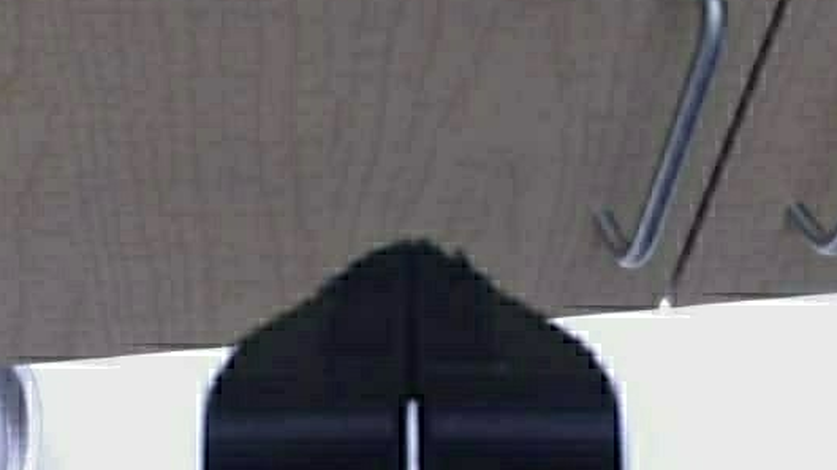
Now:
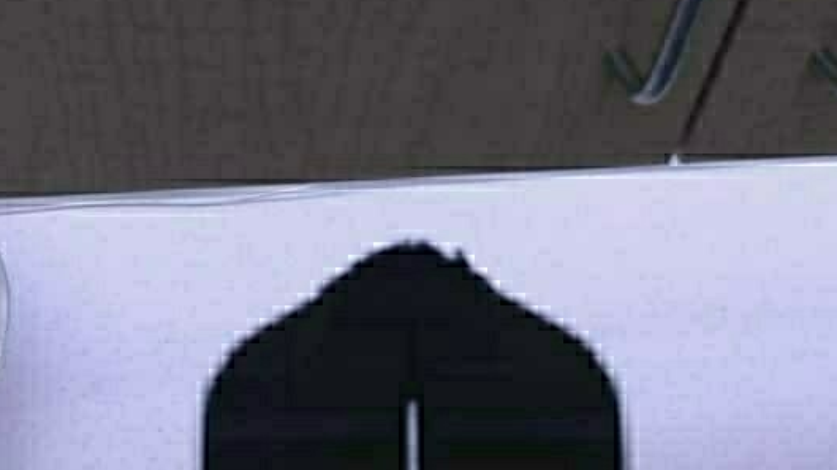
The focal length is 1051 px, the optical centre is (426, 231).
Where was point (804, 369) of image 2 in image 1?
[816, 467]
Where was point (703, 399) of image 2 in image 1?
out of view
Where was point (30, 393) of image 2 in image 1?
out of view
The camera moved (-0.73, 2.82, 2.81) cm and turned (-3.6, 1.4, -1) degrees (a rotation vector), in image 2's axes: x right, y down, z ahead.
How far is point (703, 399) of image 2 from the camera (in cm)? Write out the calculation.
In image 1: out of view, so can't triangulate
Depth by eye ≈ 68.0 cm
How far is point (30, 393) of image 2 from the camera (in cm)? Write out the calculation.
In image 1: out of view, so can't triangulate
Depth by eye ≈ 60.7 cm
